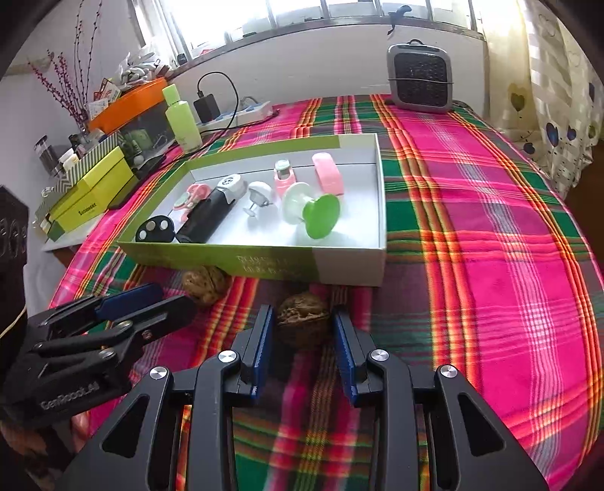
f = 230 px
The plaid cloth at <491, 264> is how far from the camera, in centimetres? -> 12.1 centimetres
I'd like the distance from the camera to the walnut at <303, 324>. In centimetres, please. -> 10.8 centimetres
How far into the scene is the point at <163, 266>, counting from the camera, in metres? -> 0.189 metres
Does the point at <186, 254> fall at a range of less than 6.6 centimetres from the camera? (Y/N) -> N
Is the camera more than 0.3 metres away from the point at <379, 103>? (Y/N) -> Y
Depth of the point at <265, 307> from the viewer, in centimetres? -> 11.4 centimetres
